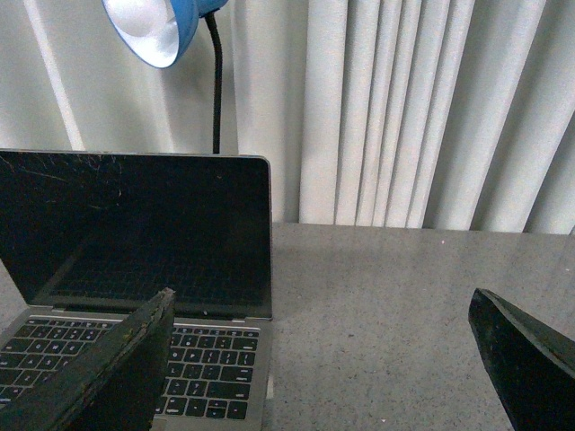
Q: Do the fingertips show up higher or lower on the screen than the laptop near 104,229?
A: Lower.
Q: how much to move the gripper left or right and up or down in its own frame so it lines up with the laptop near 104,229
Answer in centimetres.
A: Left: 19.5 centimetres, then down: 11.9 centimetres.
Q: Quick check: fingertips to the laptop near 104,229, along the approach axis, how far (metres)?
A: 0.231 metres.
